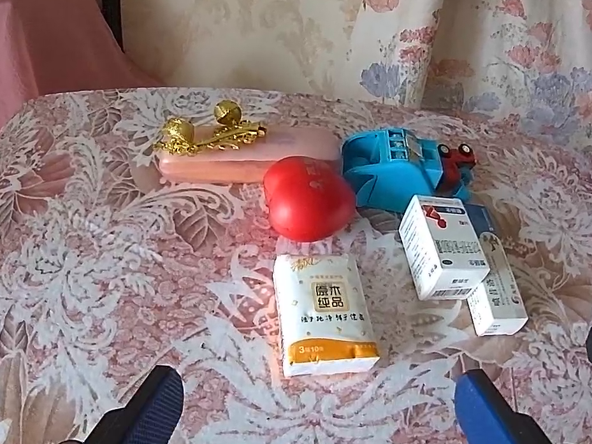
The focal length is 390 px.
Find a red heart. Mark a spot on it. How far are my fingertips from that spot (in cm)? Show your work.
Where the fingertips would meet: at (316, 368), depth ≈ 13.1 cm
Red heart: at (311, 202), depth ≈ 25.1 cm
Ahead = object depth - fingertip depth = 25.1 - 13.1 = 12.0 cm
Right of the fingertips ≈ -0.4 cm
Down from the fingertips ≈ -7.5 cm
Straight-line distance = sqrt(ahead^2 + right^2 + down^2) = sqrt(12.0^2 + (-0.4)^2 + (-7.5)^2) = 14.2 cm
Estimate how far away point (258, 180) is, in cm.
30.7
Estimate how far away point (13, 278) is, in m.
0.226
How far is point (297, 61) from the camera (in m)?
0.682
